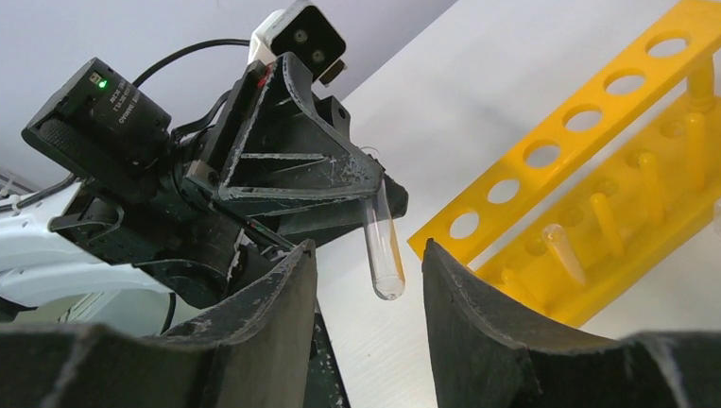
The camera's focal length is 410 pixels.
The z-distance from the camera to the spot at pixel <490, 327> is 0.073m.
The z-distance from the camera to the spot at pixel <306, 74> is 0.242m.
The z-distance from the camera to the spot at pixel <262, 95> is 0.222m.
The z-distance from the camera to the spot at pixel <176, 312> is 0.514m.
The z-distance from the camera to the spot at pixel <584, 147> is 0.224m.
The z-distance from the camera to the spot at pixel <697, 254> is 0.242m.
